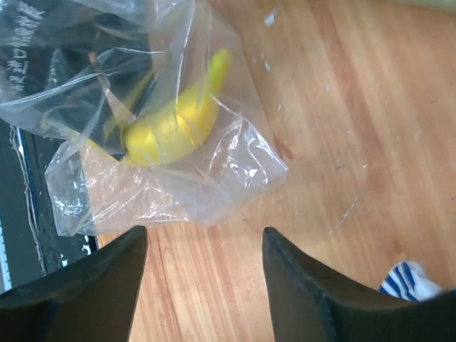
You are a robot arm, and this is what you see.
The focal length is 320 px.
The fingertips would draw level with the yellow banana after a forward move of 83 mm.
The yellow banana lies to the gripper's left.
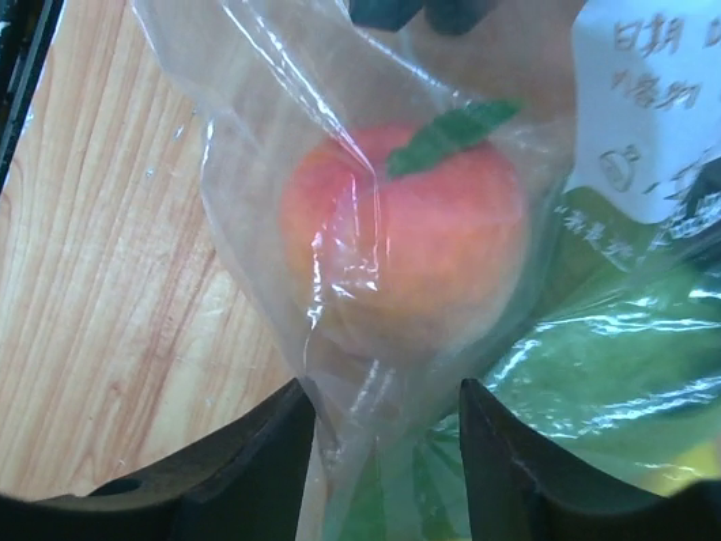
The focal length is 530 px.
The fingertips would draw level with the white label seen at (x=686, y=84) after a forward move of 31 mm.
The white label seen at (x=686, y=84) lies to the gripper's right.
